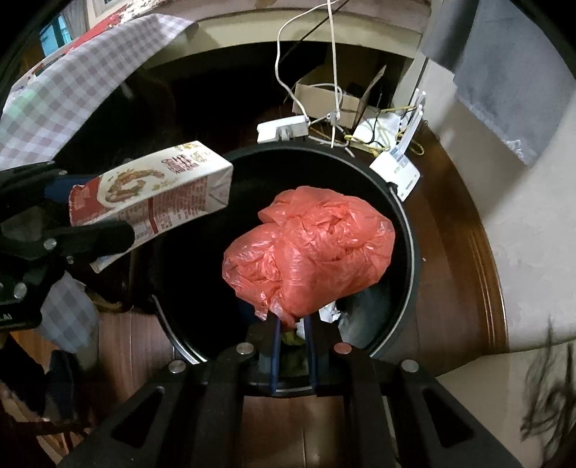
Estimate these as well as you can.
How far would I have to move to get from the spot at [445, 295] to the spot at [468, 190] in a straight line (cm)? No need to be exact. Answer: About 27cm
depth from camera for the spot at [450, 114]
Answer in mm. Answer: About 398mm
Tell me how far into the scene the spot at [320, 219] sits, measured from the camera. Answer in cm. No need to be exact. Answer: About 10cm
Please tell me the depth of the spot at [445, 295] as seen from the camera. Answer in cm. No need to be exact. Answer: About 38cm
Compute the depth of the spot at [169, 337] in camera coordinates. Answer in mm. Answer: About 142mm
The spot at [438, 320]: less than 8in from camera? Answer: No
